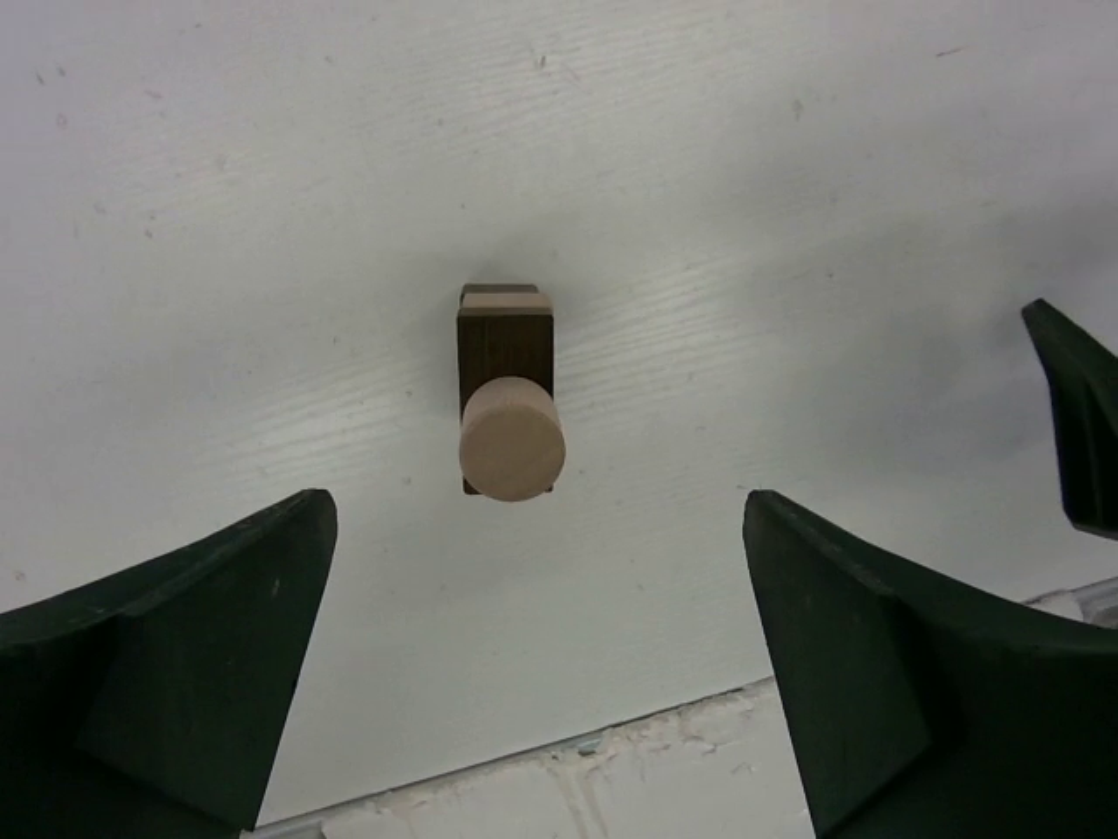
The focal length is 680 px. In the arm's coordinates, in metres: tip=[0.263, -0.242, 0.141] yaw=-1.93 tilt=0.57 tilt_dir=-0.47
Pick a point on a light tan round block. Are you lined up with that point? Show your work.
Light tan round block: pixel (512, 441)
Going straight down, the gripper lands at: (528, 476)
Offset right in the picture ≈ -0.004 m
Offset up in the picture ≈ 0.010 m
Picture right, in the arm's axes = (cos(yaw), sin(yaw)) = (cos(-1.93), sin(-1.93)) = (-0.352, -0.936)
Picture up, in the arm's axes = (-sin(yaw), cos(yaw)) = (0.936, -0.352)
Move = offset right × picture right + offset up × picture up = -0.004 × (-0.352, -0.936) + 0.010 × (0.936, -0.352) = (0.011, 0.000) m
Target = tip + move = (0.263, -0.242) + (0.011, 0.000) = (0.274, -0.242) m
Distance to move = √(0.011² + 0.000²) = 0.011 m
Lined up (within 0.02 m)? 0.011 < 0.02, so yes
